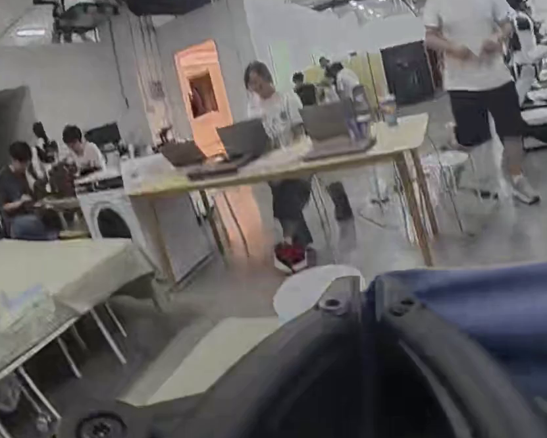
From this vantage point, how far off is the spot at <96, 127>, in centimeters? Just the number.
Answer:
663
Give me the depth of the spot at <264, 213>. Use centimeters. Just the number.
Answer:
370
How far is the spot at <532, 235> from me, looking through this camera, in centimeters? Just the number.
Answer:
173
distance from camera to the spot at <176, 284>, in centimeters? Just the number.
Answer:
254
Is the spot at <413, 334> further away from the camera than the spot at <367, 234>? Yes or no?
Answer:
No.
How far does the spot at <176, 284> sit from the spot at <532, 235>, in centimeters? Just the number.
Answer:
222
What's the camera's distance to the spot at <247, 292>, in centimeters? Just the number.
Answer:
231
